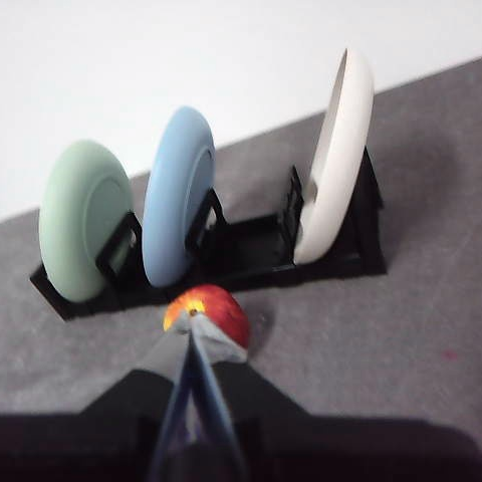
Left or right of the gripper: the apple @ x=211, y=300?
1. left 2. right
2.
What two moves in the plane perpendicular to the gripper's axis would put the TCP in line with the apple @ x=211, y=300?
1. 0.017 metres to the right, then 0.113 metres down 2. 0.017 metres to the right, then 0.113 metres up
1.
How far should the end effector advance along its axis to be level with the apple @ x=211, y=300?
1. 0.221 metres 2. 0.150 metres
1.
